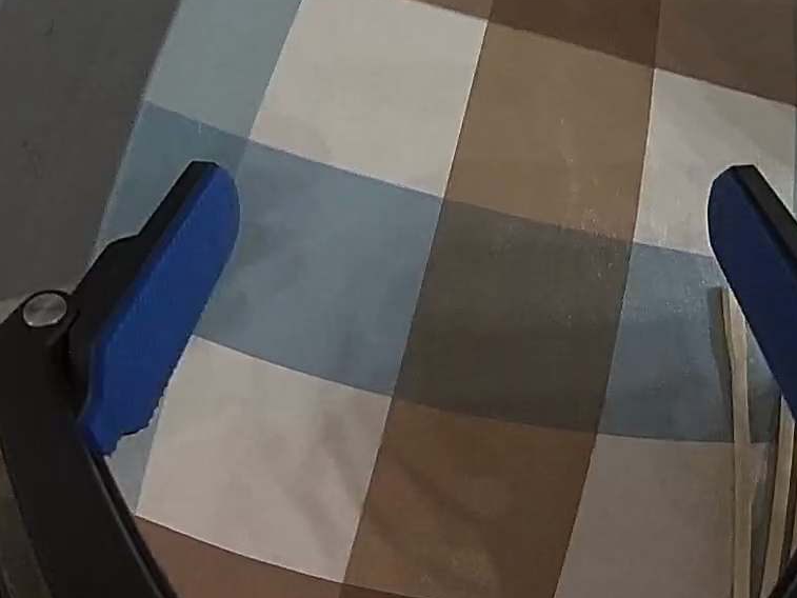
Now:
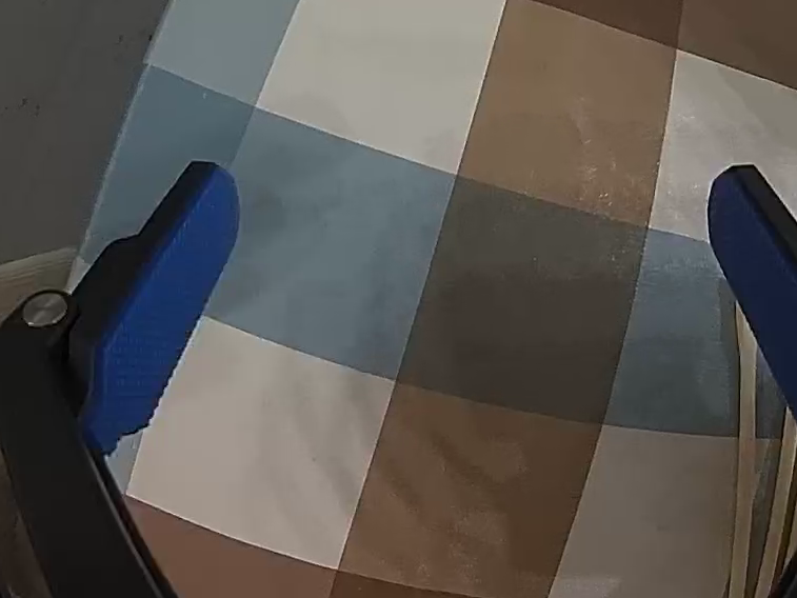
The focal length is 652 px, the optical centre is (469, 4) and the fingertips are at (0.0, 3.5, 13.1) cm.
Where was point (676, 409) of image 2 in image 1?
[670, 416]
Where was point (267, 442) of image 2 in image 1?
[267, 457]
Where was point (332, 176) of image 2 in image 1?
[322, 202]
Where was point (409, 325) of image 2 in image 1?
[403, 342]
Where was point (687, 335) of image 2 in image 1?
[676, 345]
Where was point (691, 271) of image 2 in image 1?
[677, 283]
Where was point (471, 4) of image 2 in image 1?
[452, 33]
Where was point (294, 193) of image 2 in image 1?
[285, 219]
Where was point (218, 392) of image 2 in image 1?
[213, 411]
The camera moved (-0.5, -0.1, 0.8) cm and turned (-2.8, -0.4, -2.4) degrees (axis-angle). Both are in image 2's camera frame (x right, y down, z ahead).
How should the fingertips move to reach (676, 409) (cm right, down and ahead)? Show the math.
Match in image 1: (670, 416)
Lens distortion: too large to triangulate
Depth ≈ 16.0 cm
Right of the camera ≈ 6.2 cm
Down from the camera ≈ 12.1 cm
Offset = (right, down, depth) − fingertips = (6.2, 12.1, 16.0) − (0.0, 3.5, 13.1) = (6.2, 8.6, 2.9) cm
Would the fingertips close on that exact spot? no
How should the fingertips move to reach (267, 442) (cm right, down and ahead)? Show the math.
Match in image 1: (267, 457)
Lens distortion: too large to triangulate
Depth ≈ 13.9 cm
Right of the camera ≈ -5.4 cm
Down from the camera ≈ 11.7 cm
Offset = (right, down, depth) − fingertips = (-5.4, 11.7, 13.9) − (0.0, 3.5, 13.1) = (-5.4, 8.2, 0.8) cm
Would the fingertips close on that exact spot? no
